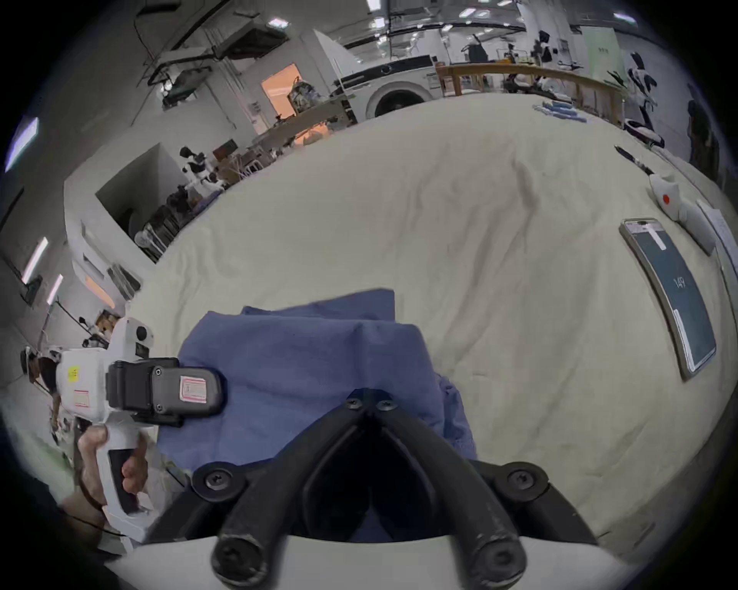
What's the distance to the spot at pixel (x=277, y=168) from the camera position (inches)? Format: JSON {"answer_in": 28.8}
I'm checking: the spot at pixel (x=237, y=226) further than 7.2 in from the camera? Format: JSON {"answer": true}
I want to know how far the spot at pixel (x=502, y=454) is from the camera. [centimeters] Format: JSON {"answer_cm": 8.2}
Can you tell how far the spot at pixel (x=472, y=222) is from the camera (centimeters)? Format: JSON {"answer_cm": 18.1}
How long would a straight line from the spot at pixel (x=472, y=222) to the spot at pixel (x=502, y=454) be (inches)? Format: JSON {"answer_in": 7.2}
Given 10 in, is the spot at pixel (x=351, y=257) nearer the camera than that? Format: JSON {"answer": true}
